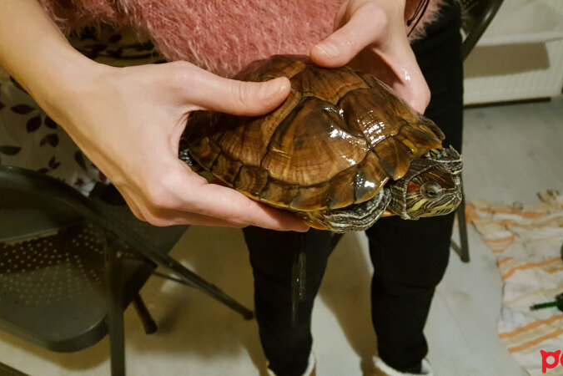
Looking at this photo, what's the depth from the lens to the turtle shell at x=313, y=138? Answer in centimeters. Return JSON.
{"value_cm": 36.2}
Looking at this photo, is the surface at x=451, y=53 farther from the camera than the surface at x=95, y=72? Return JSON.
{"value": true}
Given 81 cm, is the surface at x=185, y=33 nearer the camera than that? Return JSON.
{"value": true}
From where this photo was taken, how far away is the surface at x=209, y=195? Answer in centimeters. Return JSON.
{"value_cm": 32.7}
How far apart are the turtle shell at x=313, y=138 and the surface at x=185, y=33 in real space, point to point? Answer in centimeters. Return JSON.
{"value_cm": 11.3}
